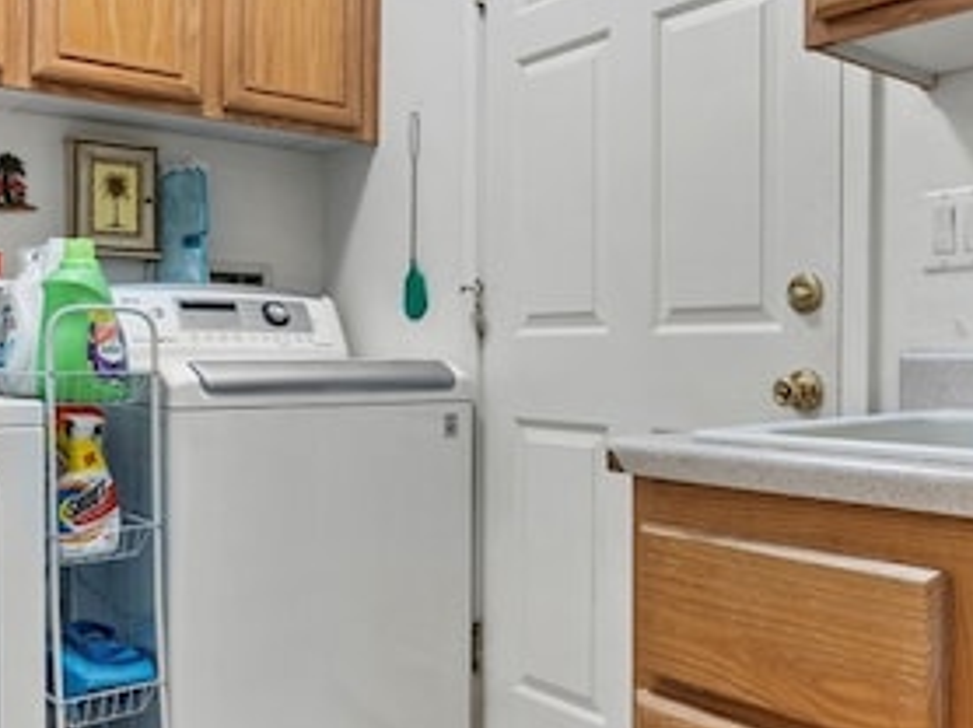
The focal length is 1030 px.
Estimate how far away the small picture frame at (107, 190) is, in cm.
254.7
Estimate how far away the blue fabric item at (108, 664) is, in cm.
188.4
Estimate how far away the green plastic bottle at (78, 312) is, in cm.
187.7
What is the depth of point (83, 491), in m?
1.854
